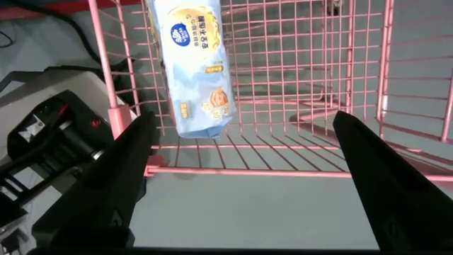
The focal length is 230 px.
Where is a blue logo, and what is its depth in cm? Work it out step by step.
Position in the image: (180, 34)
Edges: (175, 24), (185, 46)
Span in the image = √((185 - 175)² + (46 - 24)²) = 24 px
True span ≈ 2.5 cm
Depth = focal length · true span / span in the image = 230 · 2.5 / 24 = 24.0 cm
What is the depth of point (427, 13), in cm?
86.4
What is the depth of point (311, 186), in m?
1.07
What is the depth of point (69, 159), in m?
0.82
